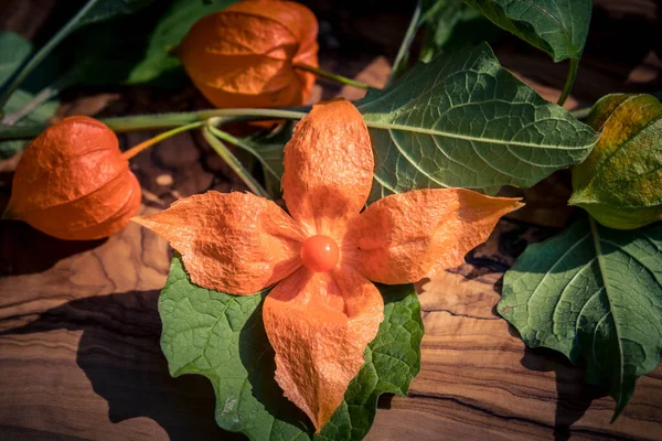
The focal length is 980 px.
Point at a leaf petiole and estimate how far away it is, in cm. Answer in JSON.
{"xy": [331, 76], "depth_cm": 34.0}
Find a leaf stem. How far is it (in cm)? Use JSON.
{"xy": [160, 139], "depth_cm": 32.1}
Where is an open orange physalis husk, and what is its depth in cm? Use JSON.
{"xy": [324, 251], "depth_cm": 27.7}
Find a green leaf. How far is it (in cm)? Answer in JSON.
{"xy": [467, 127], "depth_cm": 28.8}
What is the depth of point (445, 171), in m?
0.291
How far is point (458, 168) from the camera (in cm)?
29.0
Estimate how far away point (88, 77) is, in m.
0.363
